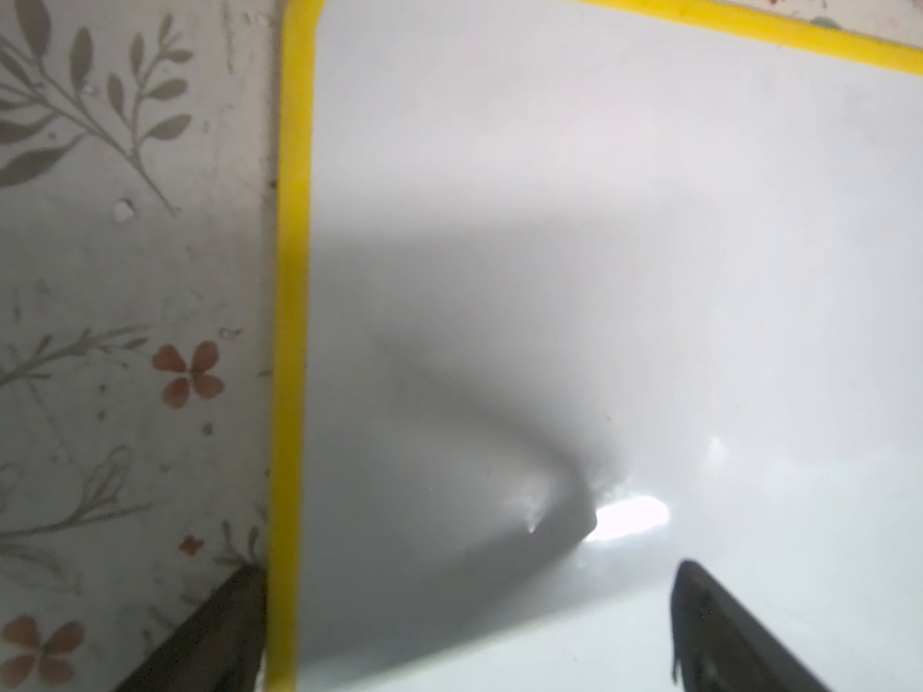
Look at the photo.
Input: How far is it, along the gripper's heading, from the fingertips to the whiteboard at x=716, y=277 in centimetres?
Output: In the pointing direction, the distance still to close between the jaws and the whiteboard is 4.5 cm.
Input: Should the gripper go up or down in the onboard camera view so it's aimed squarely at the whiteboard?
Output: Pointing the TCP at the whiteboard means moving it in the image up.
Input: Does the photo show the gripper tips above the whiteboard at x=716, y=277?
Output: No.
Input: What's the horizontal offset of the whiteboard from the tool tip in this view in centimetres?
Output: The left/right gap between the gripper fingers and the whiteboard measures 6.1 cm to the right.
